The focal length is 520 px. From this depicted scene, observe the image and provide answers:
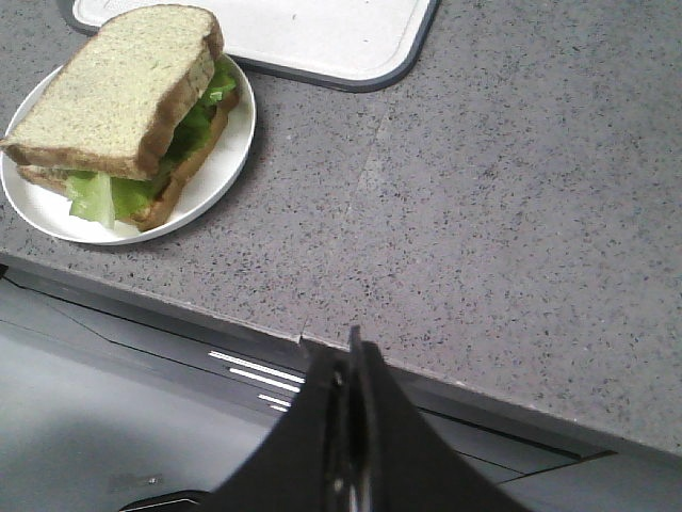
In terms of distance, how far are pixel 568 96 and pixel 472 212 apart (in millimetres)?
120

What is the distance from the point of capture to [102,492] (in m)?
1.019

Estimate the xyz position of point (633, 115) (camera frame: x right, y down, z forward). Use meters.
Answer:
(0.205, -0.088, 0.366)

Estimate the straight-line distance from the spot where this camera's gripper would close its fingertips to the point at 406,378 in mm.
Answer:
204

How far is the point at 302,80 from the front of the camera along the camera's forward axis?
0.406 metres

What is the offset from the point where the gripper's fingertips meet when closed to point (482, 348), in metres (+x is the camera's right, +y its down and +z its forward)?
(0.080, 0.028, 0.186)

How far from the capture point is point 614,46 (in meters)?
0.397

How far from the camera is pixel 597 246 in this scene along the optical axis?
0.325 metres

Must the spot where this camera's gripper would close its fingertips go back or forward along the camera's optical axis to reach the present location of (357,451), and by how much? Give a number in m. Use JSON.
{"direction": "back", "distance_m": 0.020}

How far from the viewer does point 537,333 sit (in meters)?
0.304

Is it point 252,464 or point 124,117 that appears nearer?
point 252,464

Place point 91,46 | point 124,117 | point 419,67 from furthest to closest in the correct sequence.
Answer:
point 419,67, point 91,46, point 124,117

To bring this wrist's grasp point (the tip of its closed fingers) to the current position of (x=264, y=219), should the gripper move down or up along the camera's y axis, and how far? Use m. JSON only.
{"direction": "up", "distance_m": 0.048}

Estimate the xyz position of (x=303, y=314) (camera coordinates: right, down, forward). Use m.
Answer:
(-0.021, 0.043, 0.322)

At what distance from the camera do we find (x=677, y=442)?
0.893 ft

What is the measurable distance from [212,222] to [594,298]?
0.802 ft

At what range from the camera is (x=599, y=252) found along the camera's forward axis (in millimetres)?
323

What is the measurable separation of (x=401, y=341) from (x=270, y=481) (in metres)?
0.247

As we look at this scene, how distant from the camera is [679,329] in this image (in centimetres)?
29.8

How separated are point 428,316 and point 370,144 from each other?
0.438ft

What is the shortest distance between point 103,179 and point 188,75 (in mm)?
83

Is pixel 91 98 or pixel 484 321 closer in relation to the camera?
pixel 484 321

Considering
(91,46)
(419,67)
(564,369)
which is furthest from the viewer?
(419,67)

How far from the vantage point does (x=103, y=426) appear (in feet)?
3.507

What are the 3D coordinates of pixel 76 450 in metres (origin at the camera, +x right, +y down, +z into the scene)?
(-0.520, 0.412, 1.054)

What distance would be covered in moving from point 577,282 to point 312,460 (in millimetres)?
284

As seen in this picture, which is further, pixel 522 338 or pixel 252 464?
pixel 522 338
